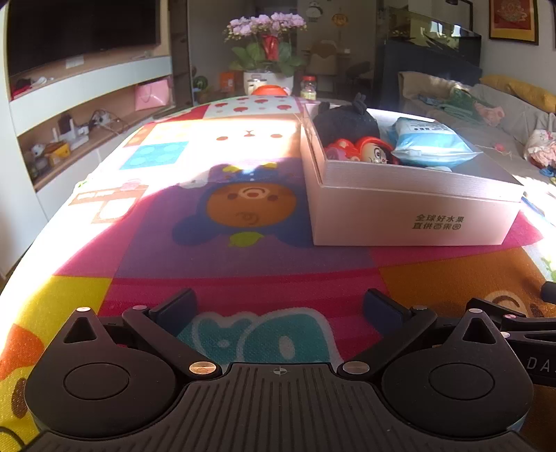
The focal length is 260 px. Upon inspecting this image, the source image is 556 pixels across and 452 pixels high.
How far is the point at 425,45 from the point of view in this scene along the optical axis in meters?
1.60

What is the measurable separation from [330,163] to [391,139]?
16.6 centimetres

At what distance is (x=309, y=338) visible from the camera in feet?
0.44

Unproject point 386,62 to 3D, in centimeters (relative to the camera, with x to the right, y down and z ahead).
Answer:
(88.3, -137.6, 168.2)

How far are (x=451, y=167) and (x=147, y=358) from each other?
0.932 ft

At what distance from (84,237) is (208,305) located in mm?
159

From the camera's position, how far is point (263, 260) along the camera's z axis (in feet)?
0.60

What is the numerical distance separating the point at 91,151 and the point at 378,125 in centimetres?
171.5

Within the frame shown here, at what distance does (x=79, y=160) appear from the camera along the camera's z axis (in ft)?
3.94

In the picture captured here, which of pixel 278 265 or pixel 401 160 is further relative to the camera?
pixel 401 160

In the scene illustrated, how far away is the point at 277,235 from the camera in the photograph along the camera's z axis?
0.21 m

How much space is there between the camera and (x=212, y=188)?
10.54 inches

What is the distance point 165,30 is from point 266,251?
2.63 metres

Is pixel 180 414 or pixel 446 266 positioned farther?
pixel 446 266

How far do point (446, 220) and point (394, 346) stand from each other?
147mm

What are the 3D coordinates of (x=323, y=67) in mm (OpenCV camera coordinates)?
(636, -2344, 3212)

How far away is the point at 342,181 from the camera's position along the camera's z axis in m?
0.16

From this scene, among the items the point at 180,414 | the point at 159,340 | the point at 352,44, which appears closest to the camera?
the point at 180,414

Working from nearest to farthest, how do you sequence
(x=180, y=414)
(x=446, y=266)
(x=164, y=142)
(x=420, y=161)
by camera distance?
(x=180, y=414) → (x=446, y=266) → (x=420, y=161) → (x=164, y=142)

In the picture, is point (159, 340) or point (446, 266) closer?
point (159, 340)

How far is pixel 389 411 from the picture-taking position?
0.04 meters

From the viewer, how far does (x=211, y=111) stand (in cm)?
50.1

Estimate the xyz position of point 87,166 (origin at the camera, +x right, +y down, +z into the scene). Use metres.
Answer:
(-1.217, -0.403, 1.283)
